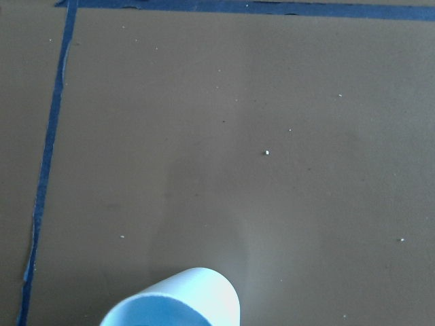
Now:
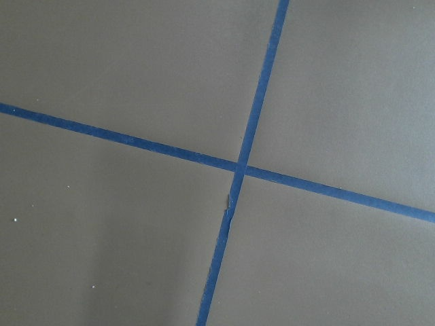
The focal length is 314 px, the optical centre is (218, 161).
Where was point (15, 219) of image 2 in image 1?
[268, 152]
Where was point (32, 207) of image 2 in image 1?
[288, 133]
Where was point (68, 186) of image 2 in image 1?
[337, 96]
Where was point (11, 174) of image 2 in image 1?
[253, 93]
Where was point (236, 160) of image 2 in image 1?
out of view
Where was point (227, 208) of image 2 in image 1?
out of view
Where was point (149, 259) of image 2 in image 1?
out of view
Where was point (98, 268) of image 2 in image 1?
[402, 211]
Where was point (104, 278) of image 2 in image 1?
[414, 226]
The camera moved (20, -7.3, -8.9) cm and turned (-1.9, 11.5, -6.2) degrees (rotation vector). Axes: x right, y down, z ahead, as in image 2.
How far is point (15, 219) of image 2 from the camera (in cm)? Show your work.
Match in image 1: (268, 152)
Lens distortion: small
Without the rotation = (268, 152) rotated by (1.9, -11.5, 6.2) degrees = (206, 144)
Disparity in x = 206 - 15 = 191 px
Pixels from centre = 206 - 218 = -12 px
Depth = (focal length * move right - pixels from centre * move ahead) / disparity = (314 * 20 - (-12) * (-8.9)) / 191 = (6280 - 106.8) / 191 = 6173.2 / 191 = 32.3 cm
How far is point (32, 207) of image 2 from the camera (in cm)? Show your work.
Match in image 1: (288, 133)
Lens distortion: small
Without the rotation = (288, 133) rotated by (1.9, -11.5, 6.2) degrees = (227, 127)
Disparity in x = 227 - 32 = 195 px
Pixels from centre = 227 - 218 = 9 px
Depth = (focal length * move right - pixels from centre * move ahead) / disparity = (314 * 20 - 9 * (-8.9)) / 195 = (6280 - (-80.1)) / 195 = 6360.1 / 195 = 32.6 cm
